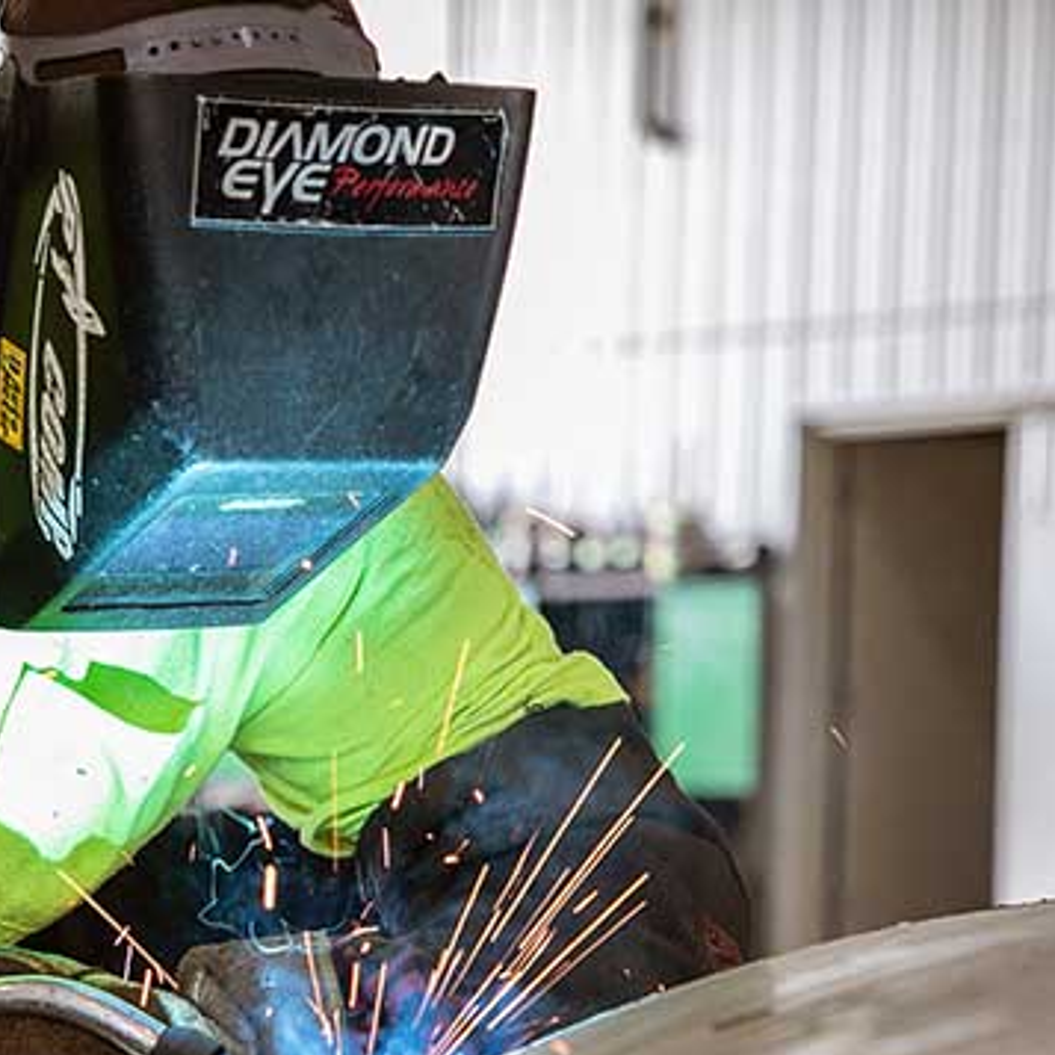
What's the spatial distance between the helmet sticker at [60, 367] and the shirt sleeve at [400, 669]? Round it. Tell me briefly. Around 0.5m.
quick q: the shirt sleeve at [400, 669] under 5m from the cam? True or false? True
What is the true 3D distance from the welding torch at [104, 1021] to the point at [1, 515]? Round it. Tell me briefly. That's roughly 0.2m.
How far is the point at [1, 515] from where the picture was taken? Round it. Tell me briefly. Roughly 1.8m from the viewpoint.
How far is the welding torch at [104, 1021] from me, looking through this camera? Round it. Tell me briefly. I'd say 1.7m.
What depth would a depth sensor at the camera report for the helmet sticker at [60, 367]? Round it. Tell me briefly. About 1.7m from the camera.
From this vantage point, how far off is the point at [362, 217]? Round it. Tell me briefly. 1.6m, roughly.
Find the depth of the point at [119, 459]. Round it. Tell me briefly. I'd estimate 1.7m.
